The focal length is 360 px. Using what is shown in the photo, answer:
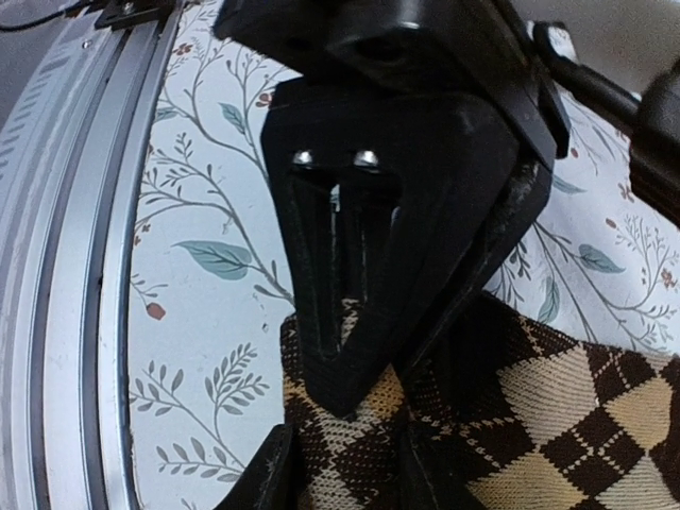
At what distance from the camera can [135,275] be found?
0.130 m

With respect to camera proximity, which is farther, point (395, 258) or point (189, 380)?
point (189, 380)

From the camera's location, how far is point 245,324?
0.409ft

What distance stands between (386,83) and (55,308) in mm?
152

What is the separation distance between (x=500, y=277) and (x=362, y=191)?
0.077 metres

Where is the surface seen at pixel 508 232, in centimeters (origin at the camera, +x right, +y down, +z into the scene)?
(4.0, -0.5, 8.0)

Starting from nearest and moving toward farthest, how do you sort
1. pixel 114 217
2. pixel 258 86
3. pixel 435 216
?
pixel 435 216 → pixel 114 217 → pixel 258 86

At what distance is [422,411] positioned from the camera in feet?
0.332

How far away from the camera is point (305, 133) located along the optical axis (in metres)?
0.083

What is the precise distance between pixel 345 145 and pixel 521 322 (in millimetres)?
75

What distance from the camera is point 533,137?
7.0 cm

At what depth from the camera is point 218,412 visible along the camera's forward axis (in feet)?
0.360

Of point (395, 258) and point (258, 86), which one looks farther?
point (258, 86)

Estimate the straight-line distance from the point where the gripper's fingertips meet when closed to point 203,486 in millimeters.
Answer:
54

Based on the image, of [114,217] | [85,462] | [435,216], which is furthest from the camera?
[114,217]

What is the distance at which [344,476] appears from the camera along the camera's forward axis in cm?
7.4

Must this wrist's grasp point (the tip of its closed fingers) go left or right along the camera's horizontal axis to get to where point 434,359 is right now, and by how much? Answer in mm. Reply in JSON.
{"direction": "right", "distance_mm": 27}

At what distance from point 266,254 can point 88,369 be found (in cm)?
8.5

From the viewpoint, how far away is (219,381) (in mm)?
115

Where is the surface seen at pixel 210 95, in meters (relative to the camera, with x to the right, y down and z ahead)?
(-0.073, -0.088, 0.180)

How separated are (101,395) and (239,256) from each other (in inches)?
3.05

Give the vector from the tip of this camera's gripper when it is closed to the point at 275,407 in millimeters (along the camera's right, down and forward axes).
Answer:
(-23, -1, 19)

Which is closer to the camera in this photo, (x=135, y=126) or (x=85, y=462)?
(x=85, y=462)

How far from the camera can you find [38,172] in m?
0.149

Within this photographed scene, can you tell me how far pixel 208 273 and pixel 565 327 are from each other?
148 millimetres

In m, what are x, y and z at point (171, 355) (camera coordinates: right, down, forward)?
(-0.061, 0.037, 0.117)

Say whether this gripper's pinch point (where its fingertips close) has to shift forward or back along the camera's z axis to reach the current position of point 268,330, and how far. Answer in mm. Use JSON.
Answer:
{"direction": "forward", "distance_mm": 31}
